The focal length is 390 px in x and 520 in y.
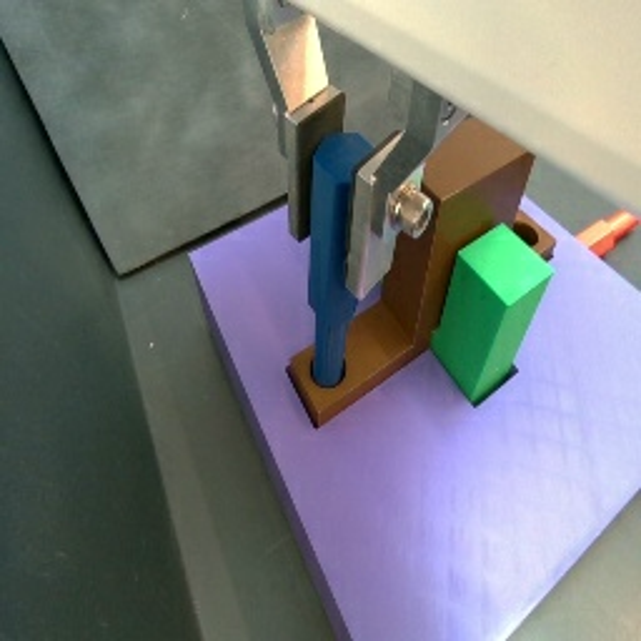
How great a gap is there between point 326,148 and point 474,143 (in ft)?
0.276

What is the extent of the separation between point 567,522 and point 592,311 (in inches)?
4.21

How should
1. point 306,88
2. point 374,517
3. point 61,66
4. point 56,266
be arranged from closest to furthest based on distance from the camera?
1. point 306,88
2. point 374,517
3. point 56,266
4. point 61,66

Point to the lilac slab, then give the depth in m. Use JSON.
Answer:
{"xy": [476, 514], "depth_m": 0.173}

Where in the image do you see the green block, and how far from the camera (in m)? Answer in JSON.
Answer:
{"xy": [489, 314], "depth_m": 0.172}

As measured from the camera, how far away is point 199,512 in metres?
0.232

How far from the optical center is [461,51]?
0.066m

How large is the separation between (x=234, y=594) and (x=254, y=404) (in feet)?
0.257

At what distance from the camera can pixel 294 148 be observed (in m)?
0.129

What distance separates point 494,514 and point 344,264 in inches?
4.29

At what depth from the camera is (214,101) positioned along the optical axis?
0.348 metres

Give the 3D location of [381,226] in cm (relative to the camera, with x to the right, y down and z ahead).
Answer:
(2.1, -2.2, 12.1)

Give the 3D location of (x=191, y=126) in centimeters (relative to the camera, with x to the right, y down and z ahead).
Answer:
(-10.6, -12.9, 34.2)

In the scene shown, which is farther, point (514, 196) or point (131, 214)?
point (131, 214)

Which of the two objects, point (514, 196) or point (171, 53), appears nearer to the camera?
point (514, 196)

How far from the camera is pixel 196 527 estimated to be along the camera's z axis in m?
0.227

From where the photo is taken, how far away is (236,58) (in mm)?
352

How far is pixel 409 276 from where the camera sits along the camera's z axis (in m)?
0.193

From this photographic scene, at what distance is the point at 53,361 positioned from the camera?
197mm
